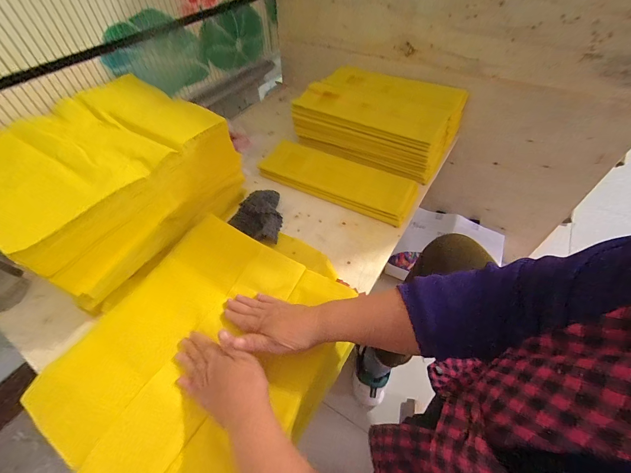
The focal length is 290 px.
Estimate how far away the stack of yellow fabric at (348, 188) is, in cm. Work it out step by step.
Edge pixels: (269, 153), (413, 207)
Physical size ≈ 36.5 cm
Size in the image = √((413 - 269)² + (207 - 153)²) = 154 px
Distance from the camera = focal length × physical size / size in the image = 290 × 36.5 / 154 = 68.7 cm
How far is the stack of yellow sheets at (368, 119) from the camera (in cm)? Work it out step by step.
Edge pixels: (293, 101), (447, 152)
Physical size ≈ 44.4 cm
Size in the image = √((447 - 293)² + (152 - 101)²) = 162 px
Distance from the camera = focal length × physical size / size in the image = 290 × 44.4 / 162 = 79.5 cm
